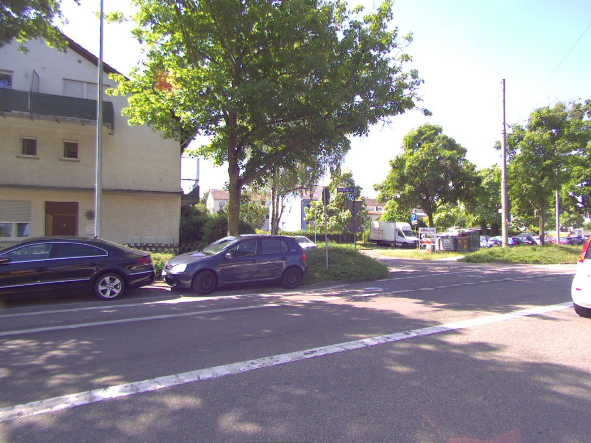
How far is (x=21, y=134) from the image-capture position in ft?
51.4

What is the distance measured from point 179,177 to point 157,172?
166 cm

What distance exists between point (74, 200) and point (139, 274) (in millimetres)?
10271

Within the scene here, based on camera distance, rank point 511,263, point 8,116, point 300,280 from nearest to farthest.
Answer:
1. point 300,280
2. point 8,116
3. point 511,263

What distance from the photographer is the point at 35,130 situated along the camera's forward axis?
15763 millimetres

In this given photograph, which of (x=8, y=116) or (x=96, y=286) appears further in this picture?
(x=8, y=116)

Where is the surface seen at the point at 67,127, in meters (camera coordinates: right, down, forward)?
(-10.31, -4.10, 16.17)

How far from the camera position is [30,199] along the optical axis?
51.4ft

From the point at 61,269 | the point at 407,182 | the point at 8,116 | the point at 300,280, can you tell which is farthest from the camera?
the point at 407,182

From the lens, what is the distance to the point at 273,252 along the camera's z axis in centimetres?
1032

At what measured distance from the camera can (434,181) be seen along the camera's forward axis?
29.6 metres

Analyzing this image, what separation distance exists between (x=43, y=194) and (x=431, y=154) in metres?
23.4

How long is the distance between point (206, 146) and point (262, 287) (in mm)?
7432

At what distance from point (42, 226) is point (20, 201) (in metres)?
1.38

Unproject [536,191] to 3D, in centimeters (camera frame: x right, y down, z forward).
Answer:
(1477, -174, 2276)

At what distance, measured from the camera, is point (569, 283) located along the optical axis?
6.35 m

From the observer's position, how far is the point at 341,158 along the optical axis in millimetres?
22631

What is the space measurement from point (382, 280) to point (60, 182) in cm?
1456

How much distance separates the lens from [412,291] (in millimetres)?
8958

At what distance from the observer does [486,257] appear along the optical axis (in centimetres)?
2127

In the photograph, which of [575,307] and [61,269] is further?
[61,269]

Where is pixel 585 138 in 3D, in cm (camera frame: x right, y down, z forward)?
(2203, -602, 2840)

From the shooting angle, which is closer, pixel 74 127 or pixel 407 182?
pixel 74 127
